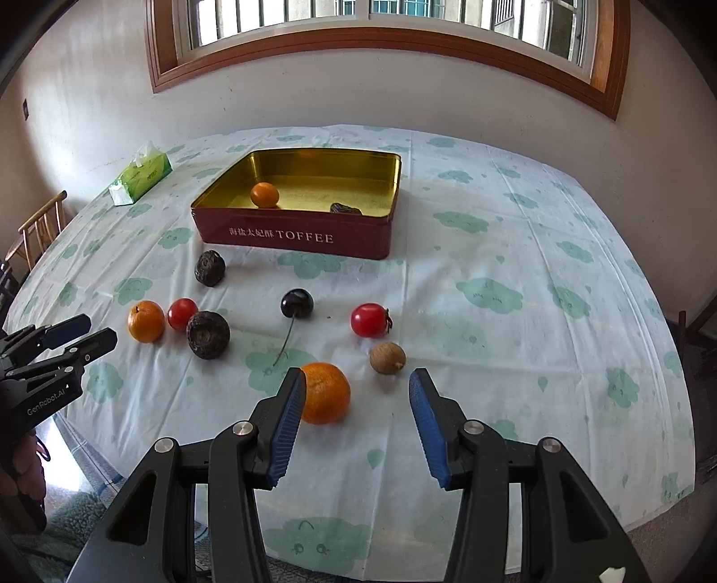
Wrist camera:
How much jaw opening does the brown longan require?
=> 1.0 inches
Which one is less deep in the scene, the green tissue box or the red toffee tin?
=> the red toffee tin
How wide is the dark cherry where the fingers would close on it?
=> 1.1 inches
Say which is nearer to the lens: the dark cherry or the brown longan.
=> the brown longan
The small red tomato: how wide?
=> 1.3 inches
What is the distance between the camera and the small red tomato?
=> 8.2 inches
